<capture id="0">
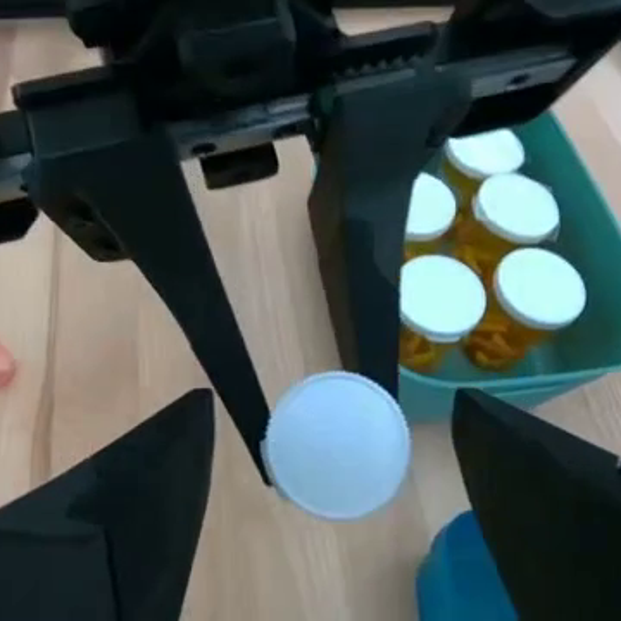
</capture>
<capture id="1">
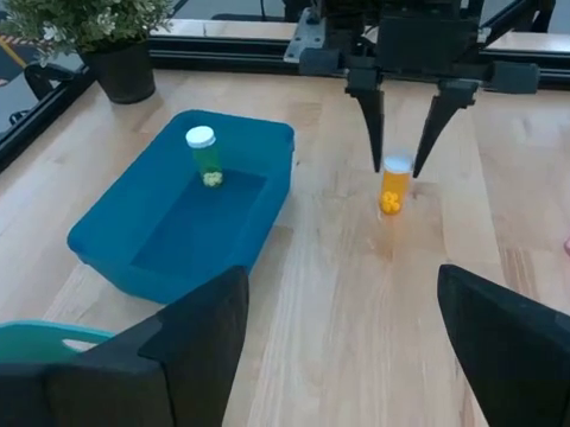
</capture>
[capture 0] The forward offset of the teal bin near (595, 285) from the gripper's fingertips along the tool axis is 18.4 cm.
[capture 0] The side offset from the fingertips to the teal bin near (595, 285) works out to 15.6 cm right.
